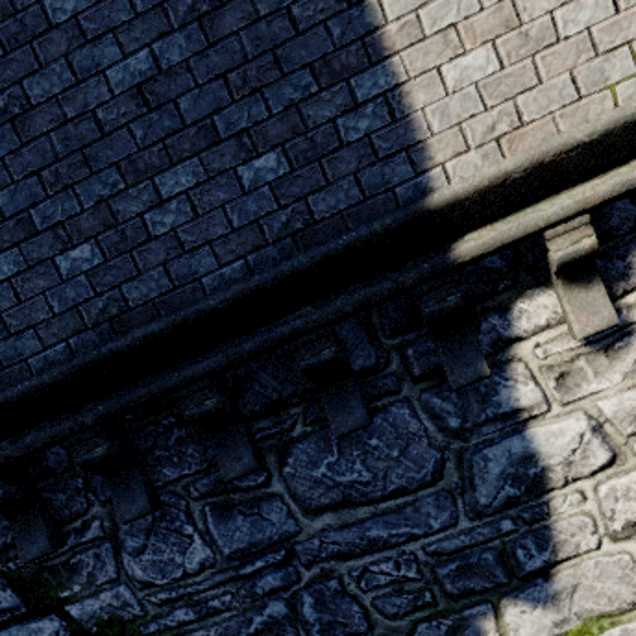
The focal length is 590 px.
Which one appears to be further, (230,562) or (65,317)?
(230,562)

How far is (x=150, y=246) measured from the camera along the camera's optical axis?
4524 mm

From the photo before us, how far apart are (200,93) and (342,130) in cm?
100

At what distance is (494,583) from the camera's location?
458cm

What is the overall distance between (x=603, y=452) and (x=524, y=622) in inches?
63.7

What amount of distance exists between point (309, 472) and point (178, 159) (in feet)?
8.34

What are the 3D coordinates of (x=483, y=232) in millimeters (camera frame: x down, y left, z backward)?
(-571, -1169, -4174)

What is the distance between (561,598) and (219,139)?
443 cm

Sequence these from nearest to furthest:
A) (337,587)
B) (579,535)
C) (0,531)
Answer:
(579,535) < (337,587) < (0,531)

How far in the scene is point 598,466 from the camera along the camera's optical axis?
4411mm

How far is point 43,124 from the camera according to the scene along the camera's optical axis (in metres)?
4.64

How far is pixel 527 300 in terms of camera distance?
450 centimetres

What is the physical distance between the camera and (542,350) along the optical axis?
4.48m

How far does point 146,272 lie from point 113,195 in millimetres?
571

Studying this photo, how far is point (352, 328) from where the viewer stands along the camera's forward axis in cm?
477

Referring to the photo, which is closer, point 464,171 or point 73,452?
point 464,171

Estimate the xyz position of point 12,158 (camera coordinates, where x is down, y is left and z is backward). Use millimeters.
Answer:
(-1063, 2121, -4698)

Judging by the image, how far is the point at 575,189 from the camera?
407 centimetres

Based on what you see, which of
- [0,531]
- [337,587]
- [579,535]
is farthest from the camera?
[0,531]

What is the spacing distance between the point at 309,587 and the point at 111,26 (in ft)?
14.6

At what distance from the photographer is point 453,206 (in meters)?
4.09

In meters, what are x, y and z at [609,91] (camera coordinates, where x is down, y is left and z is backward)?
(-1.42, -1.89, -3.91)

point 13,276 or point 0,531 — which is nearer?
point 13,276
